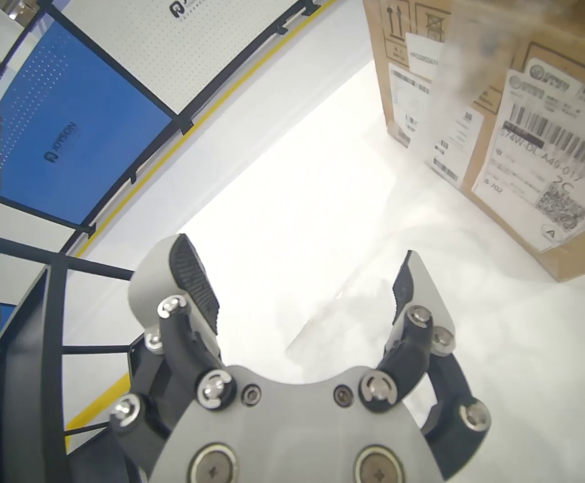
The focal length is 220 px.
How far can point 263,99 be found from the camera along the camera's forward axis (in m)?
1.617

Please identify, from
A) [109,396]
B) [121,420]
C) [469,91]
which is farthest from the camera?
[109,396]

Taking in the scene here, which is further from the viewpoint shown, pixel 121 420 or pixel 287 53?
pixel 287 53

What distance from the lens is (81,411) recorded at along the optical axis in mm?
1347

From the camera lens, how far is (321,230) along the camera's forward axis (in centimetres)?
27.6

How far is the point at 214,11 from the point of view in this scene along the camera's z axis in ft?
5.037

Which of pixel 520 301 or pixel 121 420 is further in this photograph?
pixel 520 301

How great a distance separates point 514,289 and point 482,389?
0.087 metres

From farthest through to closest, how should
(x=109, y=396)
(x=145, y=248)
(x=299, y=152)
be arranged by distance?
(x=145, y=248) > (x=109, y=396) > (x=299, y=152)

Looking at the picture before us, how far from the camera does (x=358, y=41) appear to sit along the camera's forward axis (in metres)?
1.393

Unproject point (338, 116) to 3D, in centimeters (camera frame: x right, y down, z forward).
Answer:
(6.0, -18.9, 32.5)

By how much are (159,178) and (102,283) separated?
1.010m

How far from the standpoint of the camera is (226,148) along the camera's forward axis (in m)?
1.614

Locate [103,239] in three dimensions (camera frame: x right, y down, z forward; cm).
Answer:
(-186.4, -1.7, 200.3)

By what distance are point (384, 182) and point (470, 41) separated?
0.524ft

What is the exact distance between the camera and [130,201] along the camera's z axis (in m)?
2.018

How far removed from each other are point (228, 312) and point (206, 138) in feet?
6.197

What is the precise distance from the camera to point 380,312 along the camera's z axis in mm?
217

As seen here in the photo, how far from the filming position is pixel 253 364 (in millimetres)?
257

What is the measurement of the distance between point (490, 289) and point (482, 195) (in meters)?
0.083

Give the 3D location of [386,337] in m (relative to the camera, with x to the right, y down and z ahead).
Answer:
(0.085, 0.092, 0.208)

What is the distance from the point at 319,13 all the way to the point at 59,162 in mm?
2537

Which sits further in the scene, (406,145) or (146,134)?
(146,134)
